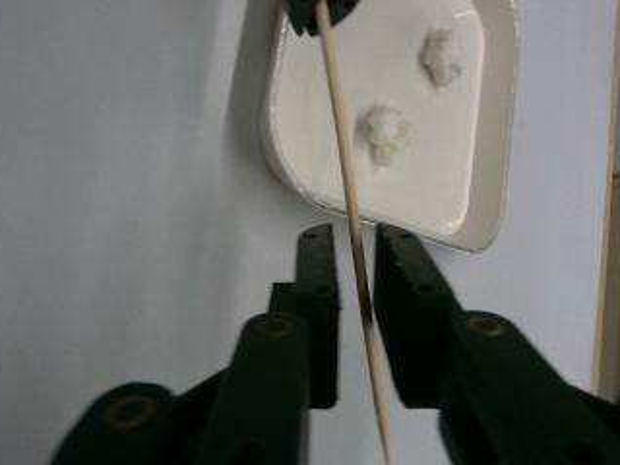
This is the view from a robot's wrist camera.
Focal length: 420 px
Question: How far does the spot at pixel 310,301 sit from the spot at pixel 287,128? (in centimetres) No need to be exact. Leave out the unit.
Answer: 9

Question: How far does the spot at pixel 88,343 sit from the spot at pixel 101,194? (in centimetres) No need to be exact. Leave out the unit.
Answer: 4

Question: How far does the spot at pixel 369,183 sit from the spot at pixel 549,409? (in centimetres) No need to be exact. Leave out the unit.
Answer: 13

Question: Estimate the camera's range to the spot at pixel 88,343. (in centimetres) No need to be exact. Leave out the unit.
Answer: 11

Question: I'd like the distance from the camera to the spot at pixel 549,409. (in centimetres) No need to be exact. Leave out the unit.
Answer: 5

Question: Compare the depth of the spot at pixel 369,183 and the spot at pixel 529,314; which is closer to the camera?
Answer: spot at pixel 369,183

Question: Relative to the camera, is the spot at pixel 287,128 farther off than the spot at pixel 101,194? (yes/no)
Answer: Yes

